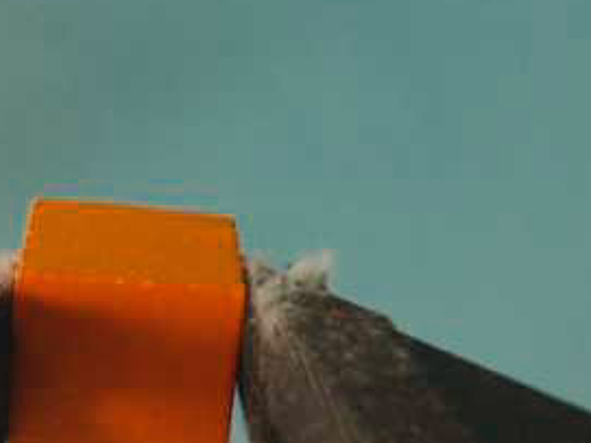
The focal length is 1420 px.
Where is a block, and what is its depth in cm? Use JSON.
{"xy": [125, 341], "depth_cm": 14.1}
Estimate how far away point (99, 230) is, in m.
0.147
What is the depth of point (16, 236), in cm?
33.9
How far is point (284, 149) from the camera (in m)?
0.341
